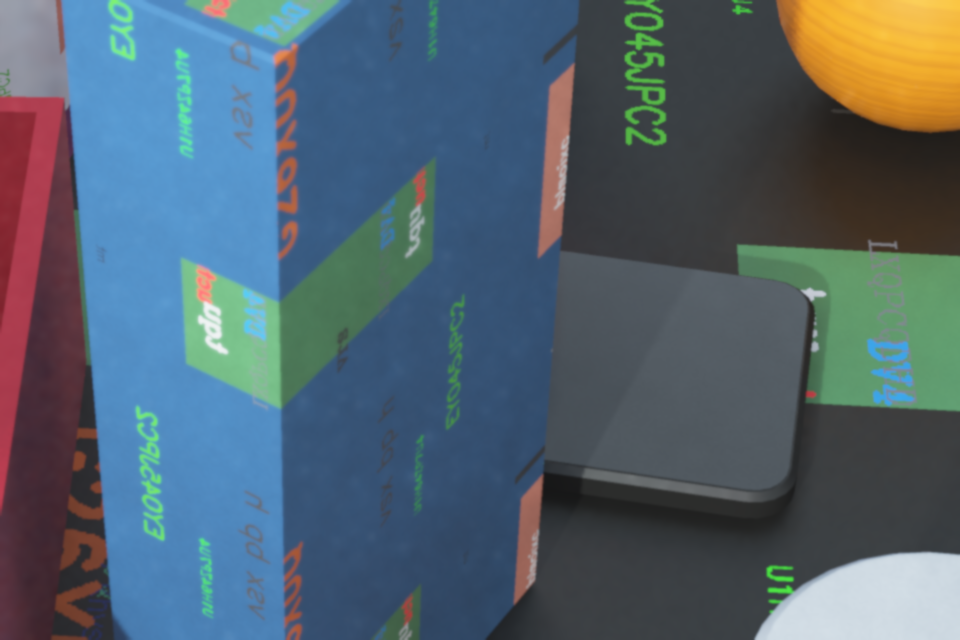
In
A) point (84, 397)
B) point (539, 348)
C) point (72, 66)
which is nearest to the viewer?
point (72, 66)

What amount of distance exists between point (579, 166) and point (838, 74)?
68 mm

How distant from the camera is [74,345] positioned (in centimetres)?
57.3

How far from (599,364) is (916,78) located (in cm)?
11.3

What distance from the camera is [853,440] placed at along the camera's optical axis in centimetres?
58.8

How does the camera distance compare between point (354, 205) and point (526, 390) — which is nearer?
point (354, 205)

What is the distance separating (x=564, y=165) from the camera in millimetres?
477

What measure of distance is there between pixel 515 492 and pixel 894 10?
0.18 metres

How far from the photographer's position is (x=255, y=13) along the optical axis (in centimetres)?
37.7

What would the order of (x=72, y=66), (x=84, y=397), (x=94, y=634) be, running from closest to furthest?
(x=72, y=66) < (x=94, y=634) < (x=84, y=397)

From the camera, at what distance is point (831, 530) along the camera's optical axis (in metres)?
0.57

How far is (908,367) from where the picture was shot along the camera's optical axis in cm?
60.7

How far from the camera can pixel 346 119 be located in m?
0.40

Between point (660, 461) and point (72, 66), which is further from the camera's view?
point (660, 461)

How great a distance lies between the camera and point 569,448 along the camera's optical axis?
1.873 ft

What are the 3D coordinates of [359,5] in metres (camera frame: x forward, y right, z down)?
(0.385, -0.018, -0.046)

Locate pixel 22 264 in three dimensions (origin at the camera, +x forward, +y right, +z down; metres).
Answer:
(0.508, -0.088, -0.011)

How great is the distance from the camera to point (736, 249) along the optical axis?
0.64 metres

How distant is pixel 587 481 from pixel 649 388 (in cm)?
3.1

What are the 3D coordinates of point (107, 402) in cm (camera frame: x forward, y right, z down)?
(44.0, -6.2, 1.4)

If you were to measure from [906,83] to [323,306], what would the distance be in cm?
26.4

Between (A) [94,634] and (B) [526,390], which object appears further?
(A) [94,634]
